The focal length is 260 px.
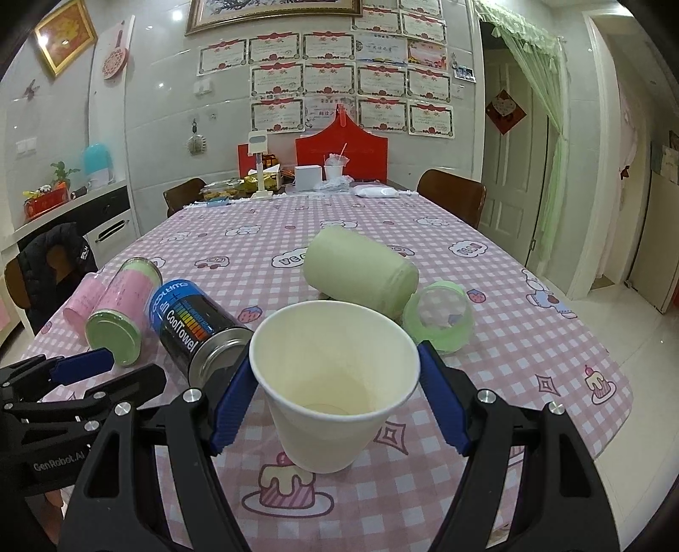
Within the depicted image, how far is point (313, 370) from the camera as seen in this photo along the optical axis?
0.469ft

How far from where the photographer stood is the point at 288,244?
0.459 m

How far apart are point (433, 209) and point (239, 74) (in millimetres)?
1194

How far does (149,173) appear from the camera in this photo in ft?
3.796

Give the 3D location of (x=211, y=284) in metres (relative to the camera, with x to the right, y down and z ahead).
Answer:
(-0.176, 0.010, 0.338)

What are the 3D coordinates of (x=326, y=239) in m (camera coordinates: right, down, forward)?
(-0.011, -0.039, 0.270)

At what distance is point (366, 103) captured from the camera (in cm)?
113.1

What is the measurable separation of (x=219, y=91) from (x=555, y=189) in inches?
92.65

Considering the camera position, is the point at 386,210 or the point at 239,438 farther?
the point at 386,210

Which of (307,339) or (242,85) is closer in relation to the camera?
(307,339)

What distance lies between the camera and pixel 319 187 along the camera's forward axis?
2.864 ft

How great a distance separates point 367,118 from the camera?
1171 millimetres

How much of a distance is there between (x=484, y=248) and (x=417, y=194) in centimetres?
46.8

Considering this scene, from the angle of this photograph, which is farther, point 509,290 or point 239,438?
point 509,290

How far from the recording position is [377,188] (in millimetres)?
809

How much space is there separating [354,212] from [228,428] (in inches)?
23.93

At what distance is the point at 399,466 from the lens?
134 millimetres

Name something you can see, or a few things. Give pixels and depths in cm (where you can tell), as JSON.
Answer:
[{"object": "red board", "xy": [338, 145], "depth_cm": 104.3}, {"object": "green curtain", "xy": [554, 92]}, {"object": "pale green cylinder", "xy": [361, 272], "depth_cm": 24.4}, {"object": "clear green cap", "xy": [437, 319]}, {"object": "pink-and-white checked tablecloth", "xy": [488, 297], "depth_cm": 29.8}]
